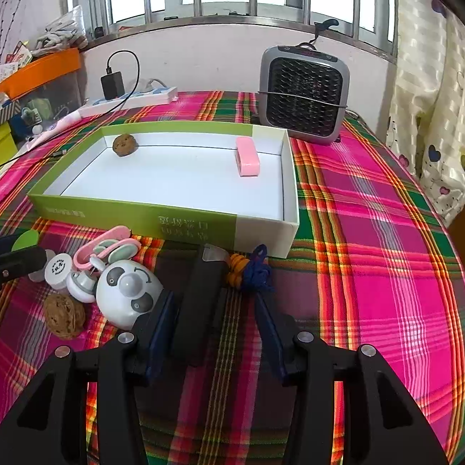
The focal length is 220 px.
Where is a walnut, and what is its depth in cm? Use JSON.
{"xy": [64, 317], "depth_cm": 10.0}
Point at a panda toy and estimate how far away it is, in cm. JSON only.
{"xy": [128, 293], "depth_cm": 11.3}
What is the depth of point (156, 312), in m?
0.091
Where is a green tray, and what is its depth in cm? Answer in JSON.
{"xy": [128, 215], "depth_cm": 14.5}
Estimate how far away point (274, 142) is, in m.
0.221
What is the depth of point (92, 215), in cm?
15.6
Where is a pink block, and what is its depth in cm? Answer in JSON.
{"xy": [247, 161], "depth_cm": 19.1}
